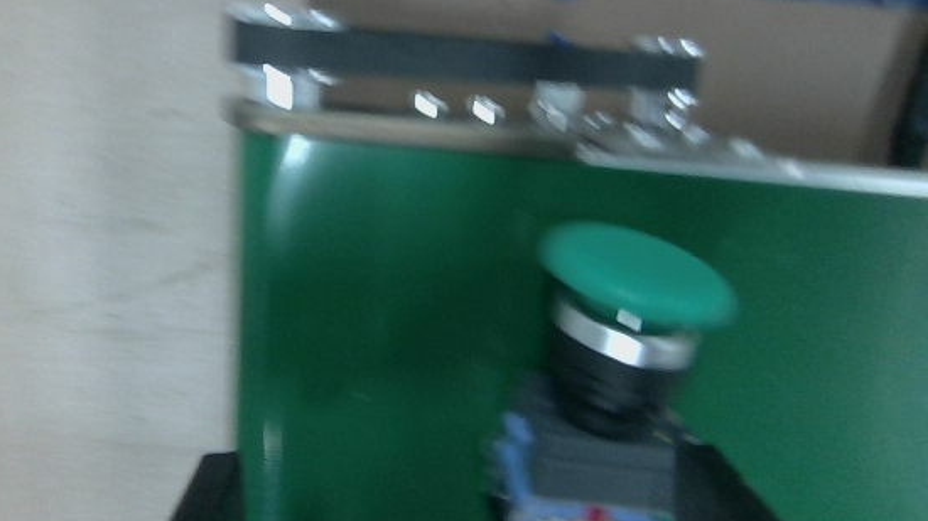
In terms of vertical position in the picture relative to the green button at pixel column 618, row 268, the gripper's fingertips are further down.
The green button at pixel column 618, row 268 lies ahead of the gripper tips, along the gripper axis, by 0.018 meters.
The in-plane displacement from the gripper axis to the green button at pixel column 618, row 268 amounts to 0.037 meters right and 0.039 meters up.
